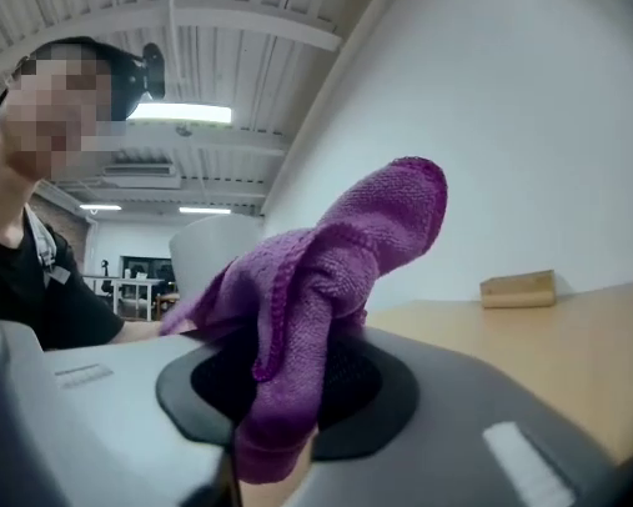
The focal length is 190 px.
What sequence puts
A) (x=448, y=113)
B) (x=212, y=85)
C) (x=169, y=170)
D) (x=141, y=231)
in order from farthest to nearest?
1. (x=141, y=231)
2. (x=169, y=170)
3. (x=212, y=85)
4. (x=448, y=113)

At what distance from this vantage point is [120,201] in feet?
10.435

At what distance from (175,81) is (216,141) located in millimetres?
943

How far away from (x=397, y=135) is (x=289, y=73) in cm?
145.6

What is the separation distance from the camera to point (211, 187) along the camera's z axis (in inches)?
138.84

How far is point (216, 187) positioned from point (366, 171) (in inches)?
140.02

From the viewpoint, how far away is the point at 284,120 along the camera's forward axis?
6.893ft

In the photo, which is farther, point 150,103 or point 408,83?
point 150,103

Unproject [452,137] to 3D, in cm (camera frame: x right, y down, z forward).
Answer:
(59.9, -46.7, 63.4)

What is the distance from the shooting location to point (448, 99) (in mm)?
585

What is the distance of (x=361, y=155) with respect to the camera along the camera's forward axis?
1208mm

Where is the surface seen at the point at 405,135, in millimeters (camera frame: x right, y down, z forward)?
(495, -615, 859)

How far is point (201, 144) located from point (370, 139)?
7.255 ft

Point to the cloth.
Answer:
[325, 275]

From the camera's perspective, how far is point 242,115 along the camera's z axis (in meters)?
1.898

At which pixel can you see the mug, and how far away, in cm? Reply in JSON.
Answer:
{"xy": [207, 245], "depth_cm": 12.5}

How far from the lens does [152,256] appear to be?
3.669 meters

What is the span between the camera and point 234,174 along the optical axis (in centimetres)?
338.5

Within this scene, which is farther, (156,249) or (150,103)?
(156,249)
